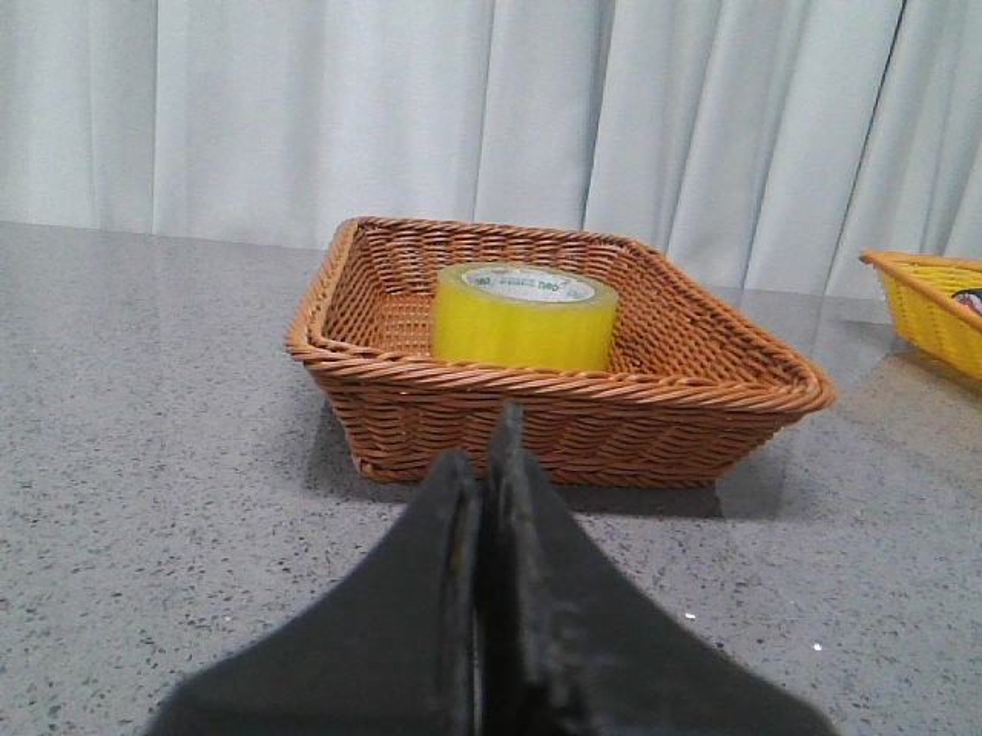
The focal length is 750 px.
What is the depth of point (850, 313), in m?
0.754
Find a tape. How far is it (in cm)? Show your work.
Pixel: (499, 313)
Opposite edges: (433, 306), (613, 324)
Apparent size = sqrt((613 - 433)^2 + (324 - 306)^2) = 181 px
Actual size ≈ 10.6 cm
Depth = focal length * actual size / apparent size = 750 * 10.6 / 181 = 43.9 cm
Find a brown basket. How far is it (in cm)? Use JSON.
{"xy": [700, 387], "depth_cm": 30.6}
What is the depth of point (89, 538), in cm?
27.5
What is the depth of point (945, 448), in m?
0.443
